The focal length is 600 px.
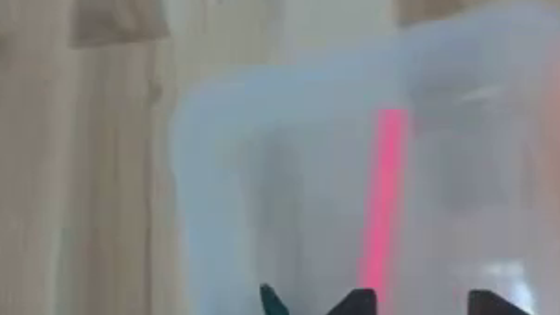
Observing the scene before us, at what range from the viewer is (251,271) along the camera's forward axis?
210mm

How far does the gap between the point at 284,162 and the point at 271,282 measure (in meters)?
0.04

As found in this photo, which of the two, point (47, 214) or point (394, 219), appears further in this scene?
point (47, 214)

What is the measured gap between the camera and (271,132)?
0.753ft

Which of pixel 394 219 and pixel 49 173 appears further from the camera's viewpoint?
pixel 49 173

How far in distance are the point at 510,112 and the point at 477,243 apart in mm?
52

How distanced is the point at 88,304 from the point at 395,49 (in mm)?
147

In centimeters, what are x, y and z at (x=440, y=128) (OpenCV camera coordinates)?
(5.9, -1.1, 21.8)

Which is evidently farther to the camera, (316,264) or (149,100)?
(149,100)

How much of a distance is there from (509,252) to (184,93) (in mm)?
136

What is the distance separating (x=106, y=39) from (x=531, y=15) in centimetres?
16.4

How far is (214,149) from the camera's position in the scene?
231 mm

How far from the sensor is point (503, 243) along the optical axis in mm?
198

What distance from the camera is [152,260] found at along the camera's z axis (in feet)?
0.72

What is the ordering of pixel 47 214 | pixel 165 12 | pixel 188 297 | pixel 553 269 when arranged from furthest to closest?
1. pixel 165 12
2. pixel 47 214
3. pixel 188 297
4. pixel 553 269

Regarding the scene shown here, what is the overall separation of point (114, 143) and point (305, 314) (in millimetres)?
99

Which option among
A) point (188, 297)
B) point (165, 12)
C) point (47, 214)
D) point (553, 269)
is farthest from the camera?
point (165, 12)

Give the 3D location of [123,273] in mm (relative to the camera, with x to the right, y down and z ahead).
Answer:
(-54, 41, 219)

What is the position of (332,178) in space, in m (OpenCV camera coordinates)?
(0.019, 0.008, 0.217)

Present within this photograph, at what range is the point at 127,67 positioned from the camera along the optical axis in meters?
0.25

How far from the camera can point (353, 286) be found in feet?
0.66

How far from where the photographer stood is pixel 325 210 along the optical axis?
0.21 m

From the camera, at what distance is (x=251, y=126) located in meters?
0.23
